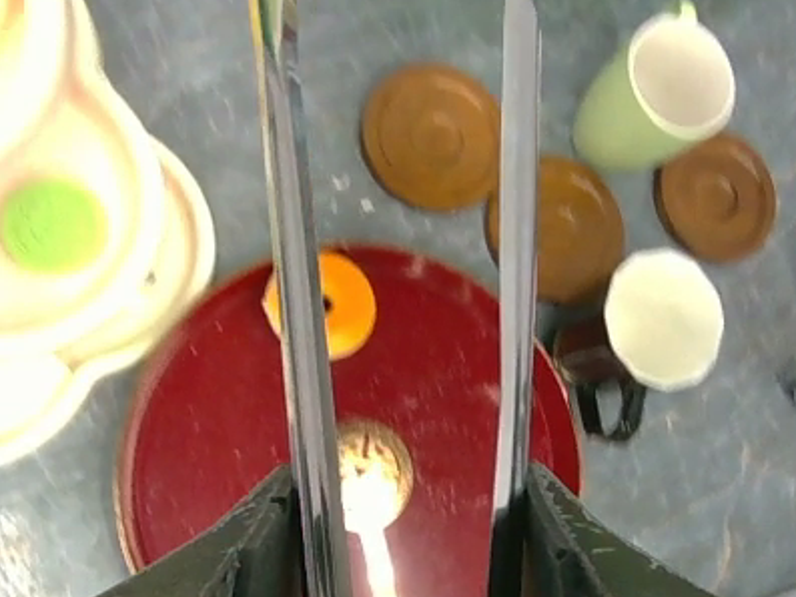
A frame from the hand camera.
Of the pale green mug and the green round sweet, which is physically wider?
The pale green mug.
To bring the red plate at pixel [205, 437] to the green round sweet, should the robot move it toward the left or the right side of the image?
Left.
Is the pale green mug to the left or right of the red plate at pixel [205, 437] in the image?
Right.
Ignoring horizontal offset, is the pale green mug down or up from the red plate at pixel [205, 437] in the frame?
Up.
